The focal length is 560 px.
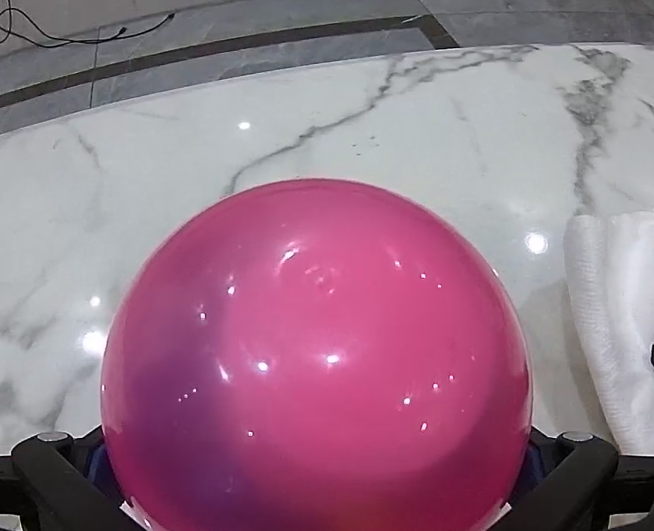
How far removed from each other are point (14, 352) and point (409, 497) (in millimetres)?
237

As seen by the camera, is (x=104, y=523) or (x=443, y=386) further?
(x=443, y=386)

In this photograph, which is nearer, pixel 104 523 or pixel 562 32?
pixel 104 523

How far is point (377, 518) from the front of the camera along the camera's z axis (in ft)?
0.306

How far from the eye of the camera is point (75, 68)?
3.748ft

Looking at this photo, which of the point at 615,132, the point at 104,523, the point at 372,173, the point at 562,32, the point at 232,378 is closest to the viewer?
the point at 104,523

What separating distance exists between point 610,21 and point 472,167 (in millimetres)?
1357

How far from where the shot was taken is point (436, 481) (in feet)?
0.313

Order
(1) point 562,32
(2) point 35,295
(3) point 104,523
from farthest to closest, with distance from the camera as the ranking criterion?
(1) point 562,32 > (2) point 35,295 > (3) point 104,523

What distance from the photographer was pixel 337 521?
9.3cm

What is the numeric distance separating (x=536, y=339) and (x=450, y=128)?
158mm

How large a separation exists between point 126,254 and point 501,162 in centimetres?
23.1

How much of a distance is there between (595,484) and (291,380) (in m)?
0.055

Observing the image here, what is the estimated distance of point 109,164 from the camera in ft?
1.092

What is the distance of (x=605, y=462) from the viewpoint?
0.278ft

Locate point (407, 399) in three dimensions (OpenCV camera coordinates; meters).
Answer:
(0.014, 0.024, 0.096)

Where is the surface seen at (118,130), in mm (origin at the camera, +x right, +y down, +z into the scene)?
(-141, -92, 352)

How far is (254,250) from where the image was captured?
0.107 meters

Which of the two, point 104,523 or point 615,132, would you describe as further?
point 615,132

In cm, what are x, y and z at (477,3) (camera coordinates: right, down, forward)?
(39.5, -68.5, 130.4)

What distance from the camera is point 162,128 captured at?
1.155ft

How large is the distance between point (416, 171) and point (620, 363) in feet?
0.552

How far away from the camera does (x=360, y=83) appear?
0.381m
